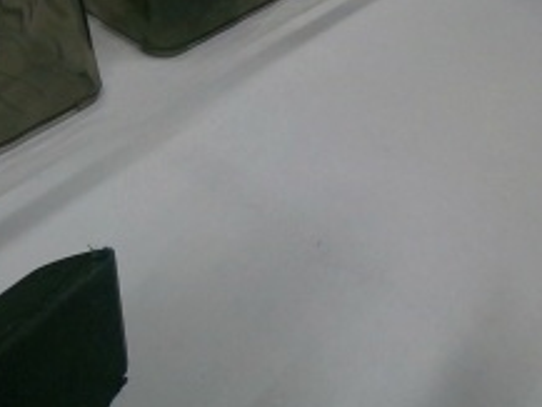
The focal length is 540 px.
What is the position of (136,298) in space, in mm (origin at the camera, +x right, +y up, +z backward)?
(-36, -26, -151)

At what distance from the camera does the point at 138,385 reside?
0.441 ft

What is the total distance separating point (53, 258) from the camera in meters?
0.16

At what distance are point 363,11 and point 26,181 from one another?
0.17 m

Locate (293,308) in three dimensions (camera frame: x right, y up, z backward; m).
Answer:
(0.007, -0.029, -0.151)

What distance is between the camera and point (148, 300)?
5.92 inches

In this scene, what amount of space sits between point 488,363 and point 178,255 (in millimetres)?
93

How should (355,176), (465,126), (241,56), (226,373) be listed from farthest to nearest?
(241,56), (465,126), (355,176), (226,373)

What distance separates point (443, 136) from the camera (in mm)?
202

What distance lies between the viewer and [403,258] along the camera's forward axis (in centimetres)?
16.4

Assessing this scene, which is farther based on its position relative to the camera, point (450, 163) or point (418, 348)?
point (450, 163)

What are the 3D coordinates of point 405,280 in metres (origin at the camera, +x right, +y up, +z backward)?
(0.040, -0.023, -0.158)

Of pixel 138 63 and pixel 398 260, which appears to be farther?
pixel 138 63

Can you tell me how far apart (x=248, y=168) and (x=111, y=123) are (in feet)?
0.17

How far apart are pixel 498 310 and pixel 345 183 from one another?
0.07 m

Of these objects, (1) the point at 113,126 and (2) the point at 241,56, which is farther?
(2) the point at 241,56

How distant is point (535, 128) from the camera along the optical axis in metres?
0.21

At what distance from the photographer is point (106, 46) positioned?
0.742 ft

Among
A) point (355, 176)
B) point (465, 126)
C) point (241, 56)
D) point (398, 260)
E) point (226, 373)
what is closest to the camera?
point (226, 373)

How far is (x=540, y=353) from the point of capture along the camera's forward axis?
143mm

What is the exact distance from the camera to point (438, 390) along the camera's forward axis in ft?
0.44

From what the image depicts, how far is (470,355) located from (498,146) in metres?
0.09

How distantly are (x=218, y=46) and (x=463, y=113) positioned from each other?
104 millimetres
